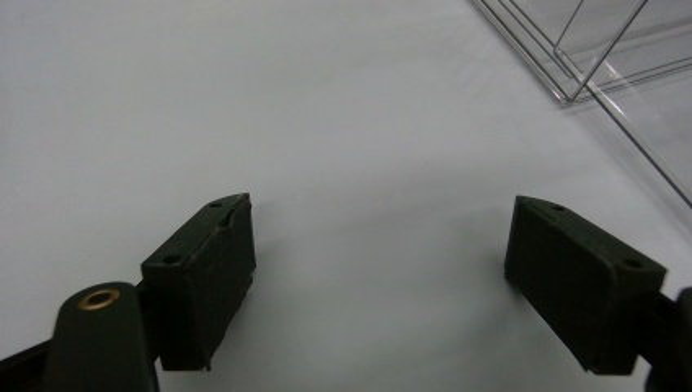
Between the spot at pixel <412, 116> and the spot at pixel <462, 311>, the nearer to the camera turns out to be the spot at pixel <462, 311>.
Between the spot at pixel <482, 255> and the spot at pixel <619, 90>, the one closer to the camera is the spot at pixel <482, 255>.
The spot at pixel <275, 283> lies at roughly 10.4 cm from the camera.
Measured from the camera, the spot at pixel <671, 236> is 10.9 cm away.
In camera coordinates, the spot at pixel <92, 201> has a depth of 11.8 cm.
